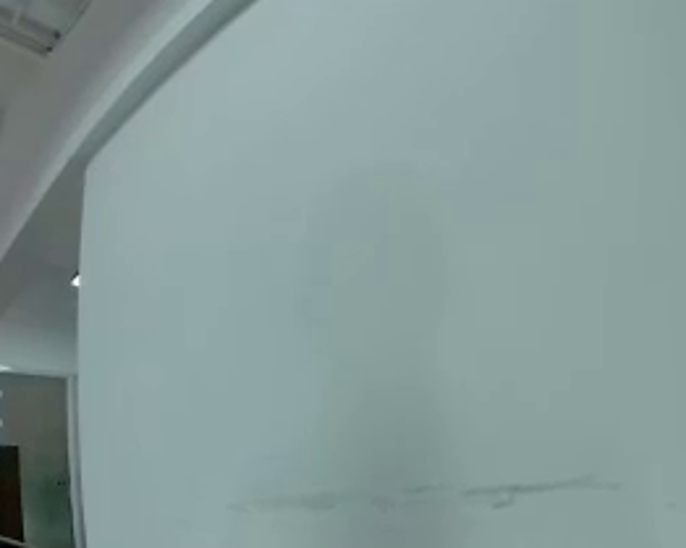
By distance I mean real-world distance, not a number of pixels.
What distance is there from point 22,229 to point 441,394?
66.27 inches

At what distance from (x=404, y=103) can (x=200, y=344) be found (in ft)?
1.61

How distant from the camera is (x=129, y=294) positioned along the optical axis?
0.82m

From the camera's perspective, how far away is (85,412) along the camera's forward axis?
0.81 meters

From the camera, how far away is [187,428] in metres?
0.61

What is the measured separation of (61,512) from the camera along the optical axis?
10.055 feet

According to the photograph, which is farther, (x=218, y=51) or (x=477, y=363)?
(x=218, y=51)

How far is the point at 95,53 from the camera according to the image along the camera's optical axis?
1.38 meters

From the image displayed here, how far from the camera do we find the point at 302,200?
62.9 centimetres

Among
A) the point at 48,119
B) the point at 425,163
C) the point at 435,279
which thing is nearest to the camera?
the point at 435,279

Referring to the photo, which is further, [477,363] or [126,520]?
[126,520]

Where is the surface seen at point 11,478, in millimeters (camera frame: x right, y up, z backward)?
(-1564, -875, -1278)

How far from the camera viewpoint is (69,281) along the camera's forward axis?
11.514 feet

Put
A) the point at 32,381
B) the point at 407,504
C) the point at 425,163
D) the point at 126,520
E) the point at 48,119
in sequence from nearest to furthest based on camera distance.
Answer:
the point at 407,504 < the point at 425,163 < the point at 126,520 < the point at 48,119 < the point at 32,381

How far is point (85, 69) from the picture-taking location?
1398 mm

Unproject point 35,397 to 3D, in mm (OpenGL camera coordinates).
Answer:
(-3369, -1159, -3386)

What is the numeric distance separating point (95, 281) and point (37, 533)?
13.500 feet

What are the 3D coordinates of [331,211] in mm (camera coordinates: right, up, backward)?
(-16, 90, -593)

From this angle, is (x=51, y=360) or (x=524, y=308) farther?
(x=51, y=360)

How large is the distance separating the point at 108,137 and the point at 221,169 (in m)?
0.64

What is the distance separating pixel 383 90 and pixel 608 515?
59.7 cm

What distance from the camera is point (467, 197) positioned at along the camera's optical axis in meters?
0.50

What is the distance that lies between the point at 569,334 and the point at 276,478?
40.4cm
